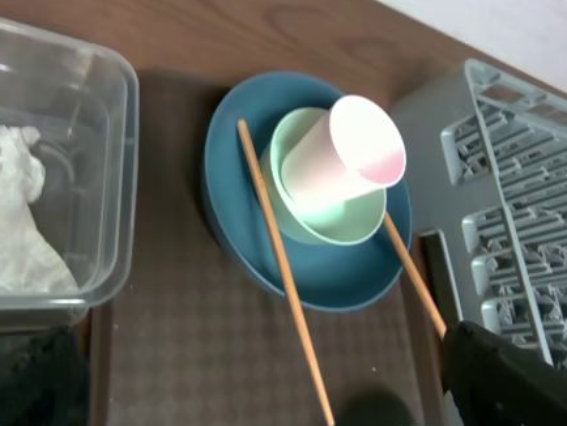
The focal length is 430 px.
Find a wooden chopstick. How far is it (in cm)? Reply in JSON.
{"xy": [243, 124], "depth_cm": 35.5}
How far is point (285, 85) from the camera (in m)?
0.37
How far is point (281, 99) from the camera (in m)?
0.37
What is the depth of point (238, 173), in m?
0.35
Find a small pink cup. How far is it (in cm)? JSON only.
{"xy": [344, 162], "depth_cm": 29.7}
